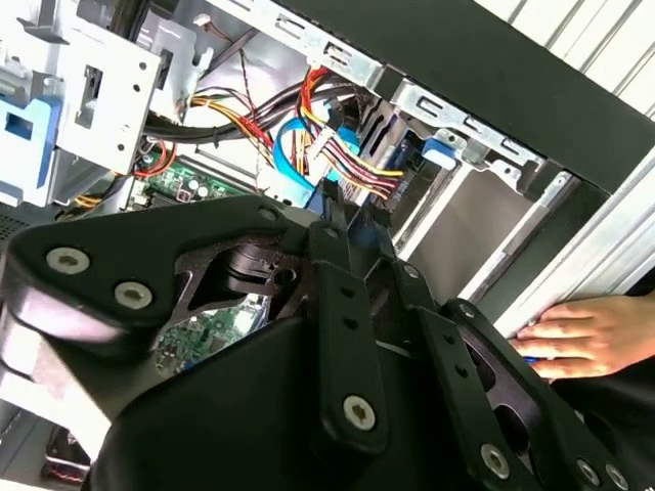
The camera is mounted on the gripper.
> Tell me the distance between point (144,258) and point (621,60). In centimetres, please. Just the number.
41.3
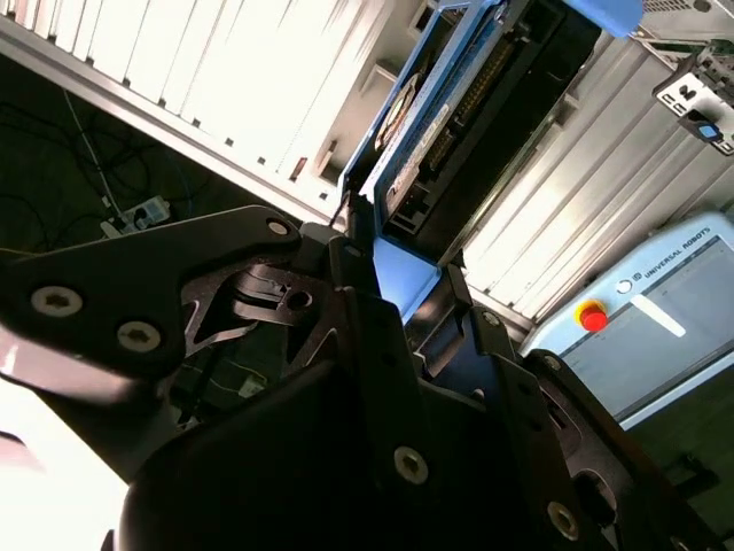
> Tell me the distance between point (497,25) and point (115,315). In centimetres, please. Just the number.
11.7
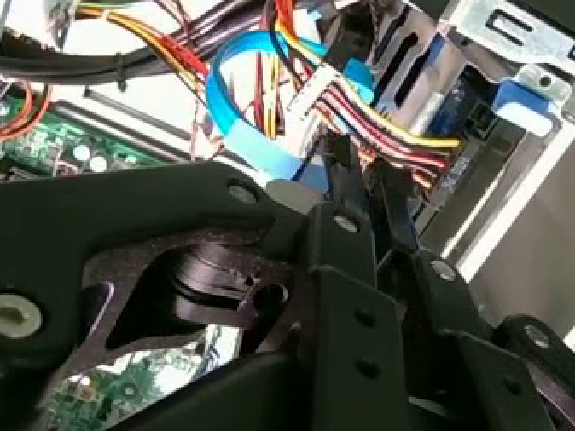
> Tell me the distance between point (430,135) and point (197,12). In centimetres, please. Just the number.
16.9
